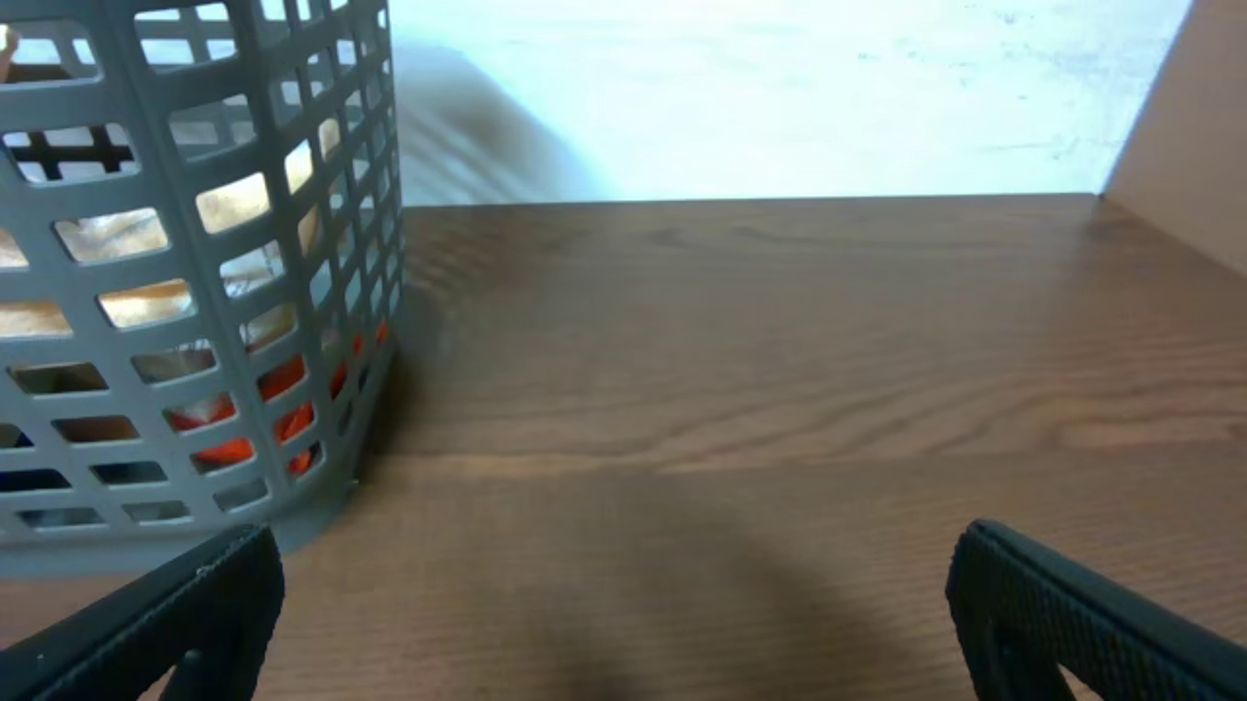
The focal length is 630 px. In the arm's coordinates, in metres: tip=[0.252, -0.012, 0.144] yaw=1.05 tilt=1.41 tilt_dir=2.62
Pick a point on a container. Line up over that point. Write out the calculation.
Container: at (186, 254)
Spot straight below the gripper: below the image
Offset right in the image ≈ -0.123 m
Offset up in the image ≈ 0.102 m
Image right, in the arm's axes = (cos(yaw), sin(yaw)) = (cos(1.05), sin(1.05)) = (0.498, 0.867)
Image up, in the arm's axes = (-sin(yaw), cos(yaw)) = (-0.867, 0.498)
Move = offset right × image right + offset up × image up = -0.123 × (0.498, 0.867) + 0.102 × (-0.867, 0.498) = (-0.150, -0.056) m
New position = tip + move = (0.252, -0.012) + (-0.150, -0.056) = (0.102, -0.068) m
Distance to move = √((-0.150)² + (-0.056)²) = 0.160 m
Lined up already (within 0.02 m)? 0.160 ≥ 0.02, so no
